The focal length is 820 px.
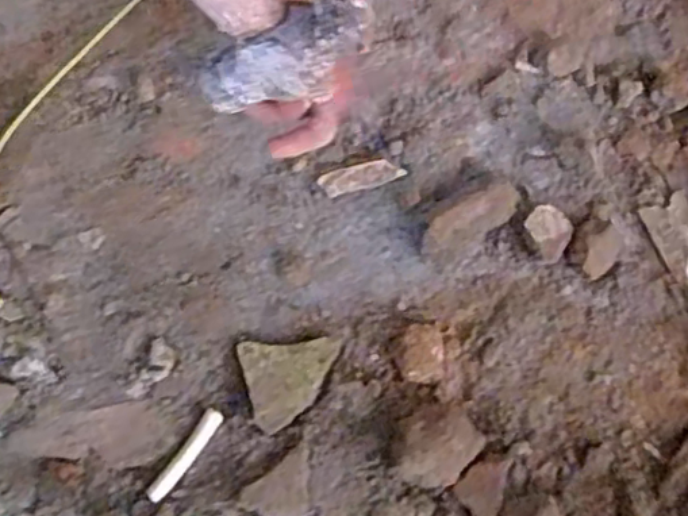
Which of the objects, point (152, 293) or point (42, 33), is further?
point (42, 33)

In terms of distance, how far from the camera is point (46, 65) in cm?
65.9

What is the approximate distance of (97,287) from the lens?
1.848 feet

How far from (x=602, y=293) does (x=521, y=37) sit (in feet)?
0.71

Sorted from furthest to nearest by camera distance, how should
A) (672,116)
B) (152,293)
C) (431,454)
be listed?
(672,116)
(152,293)
(431,454)

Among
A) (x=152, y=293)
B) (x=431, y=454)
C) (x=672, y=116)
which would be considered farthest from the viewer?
(x=672, y=116)

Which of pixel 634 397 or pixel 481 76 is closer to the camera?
pixel 634 397

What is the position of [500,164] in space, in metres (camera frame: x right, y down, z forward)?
(0.117, -0.071, 0.618)

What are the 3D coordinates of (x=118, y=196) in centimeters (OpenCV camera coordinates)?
(-16.8, -4.6, 59.9)

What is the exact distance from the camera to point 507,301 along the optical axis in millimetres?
579

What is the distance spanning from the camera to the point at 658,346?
1.870ft

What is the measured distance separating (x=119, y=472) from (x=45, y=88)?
0.30 m

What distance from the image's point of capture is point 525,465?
53.9 centimetres

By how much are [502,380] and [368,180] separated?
0.17m

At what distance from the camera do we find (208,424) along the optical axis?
0.53 m

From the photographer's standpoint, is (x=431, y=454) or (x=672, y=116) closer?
(x=431, y=454)

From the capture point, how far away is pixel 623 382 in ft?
1.83

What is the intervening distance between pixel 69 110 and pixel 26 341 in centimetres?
18.9

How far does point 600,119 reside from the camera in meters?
0.64

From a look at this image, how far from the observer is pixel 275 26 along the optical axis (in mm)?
316

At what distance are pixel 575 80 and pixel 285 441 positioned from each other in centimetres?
35.8

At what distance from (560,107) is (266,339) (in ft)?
0.95

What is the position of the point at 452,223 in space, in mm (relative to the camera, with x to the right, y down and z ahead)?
(76, -25, 581)
